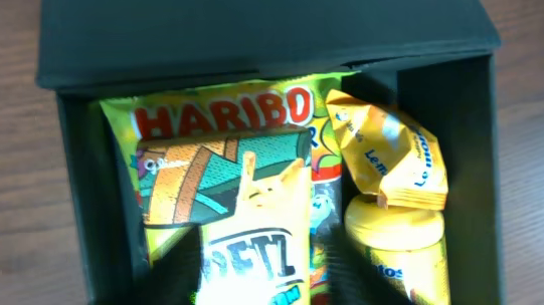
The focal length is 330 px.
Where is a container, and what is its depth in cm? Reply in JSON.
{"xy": [396, 236], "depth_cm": 17.9}
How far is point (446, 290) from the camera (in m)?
0.191
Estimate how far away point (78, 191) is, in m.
0.121
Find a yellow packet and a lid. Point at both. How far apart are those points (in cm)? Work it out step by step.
Yellow packet: pixel (390, 148), depth ≈ 17.7 cm
Lid: pixel (189, 9), depth ≈ 13.2 cm
Offset in the image plane ≈ 11.6 cm
Depth offset = 17.7 - 13.2 = 4.5 cm
Distance = √(offset in the image plane² + depth offset²) = √(11.6² + 4.5²) = 12.4 cm
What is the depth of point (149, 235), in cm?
13.2
